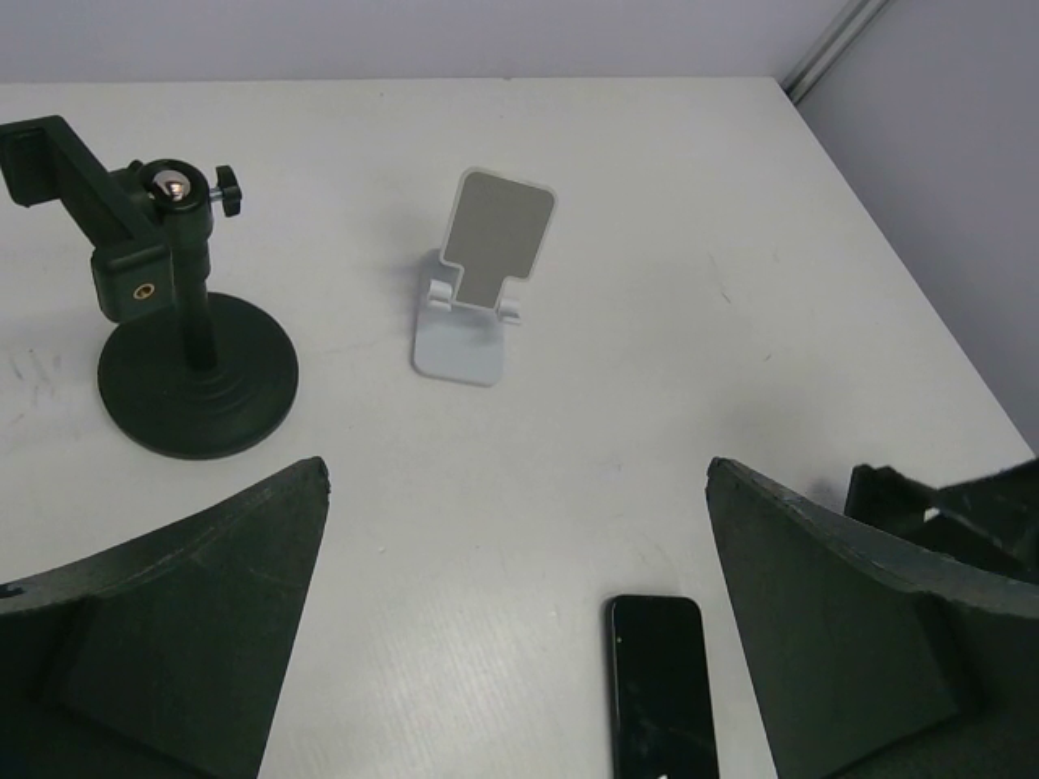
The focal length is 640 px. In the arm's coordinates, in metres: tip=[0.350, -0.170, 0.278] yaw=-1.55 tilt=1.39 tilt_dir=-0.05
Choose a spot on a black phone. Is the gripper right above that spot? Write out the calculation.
Black phone: at (663, 688)
Where the gripper would land: (360, 632)
Error right in the picture ≈ 0.195 m
Error up in the picture ≈ -0.027 m
Picture right, in the arm's axes = (cos(yaw), sin(yaw)) = (cos(-1.55), sin(-1.55)) = (0.021, -1.000)
Picture up, in the arm's axes = (-sin(yaw), cos(yaw)) = (1.000, 0.021)
Move = error right × picture right + error up × picture up = 0.195 × (0.021, -1.000) + (-0.027) × (1.000, 0.021) = (-0.023, -0.196) m
Goal = tip + move = (0.350, -0.170) + (-0.023, -0.196) = (0.327, -0.366) m
Length of the move = √((-0.023)² + (-0.196)²) = 0.197 m
Lined up (within 0.02 m)? 0.197 ≥ 0.02, so no
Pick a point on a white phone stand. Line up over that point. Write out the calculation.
White phone stand: at (484, 276)
Where the gripper would land: (360, 632)
Error right in the picture ≈ 0.049 m
Error up in the picture ≈ 0.222 m
Picture right, in the arm's axes = (cos(yaw), sin(yaw)) = (cos(-1.55), sin(-1.55)) = (0.021, -1.000)
Picture up, in the arm's axes = (-sin(yaw), cos(yaw)) = (1.000, 0.021)
Move = error right × picture right + error up × picture up = 0.049 × (0.021, -1.000) + 0.222 × (1.000, 0.021) = (0.223, -0.044) m
Goal = tip + move = (0.350, -0.170) + (0.223, -0.044) = (0.573, -0.214) m
Length of the move = √(0.223² + (-0.044)²) = 0.227 m
Already lined up (within 0.02 m)? 0.227 ≥ 0.02, so no
